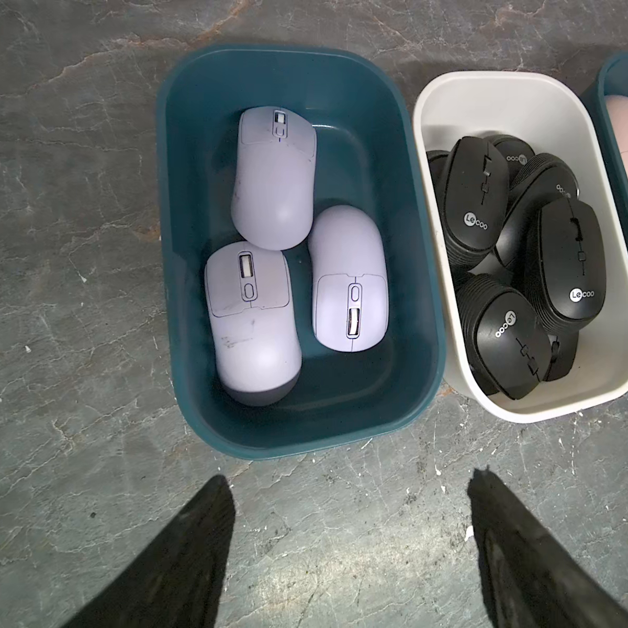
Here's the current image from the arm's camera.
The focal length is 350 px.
<question>Move the jaws to point at the white box seen at <467, 103>: how far each way? No need to be exact.</question>
<answer>96 mm right / 93 mm up.</answer>
<question>how much do we shift the wrist sideways to center the fingers on the teal box seen at <362, 393>
No need to be exact.</question>
<answer>7 mm right.</answer>
<question>How deep is the teal box seen at <362, 393> relative to the fingertips, in the gripper's pointing direction? No need to be exact.</question>
<answer>150 mm.</answer>
<question>In the direction the gripper is pointing, how far off is the white box seen at <467, 103>? No need to be exact.</question>
<answer>271 mm.</answer>
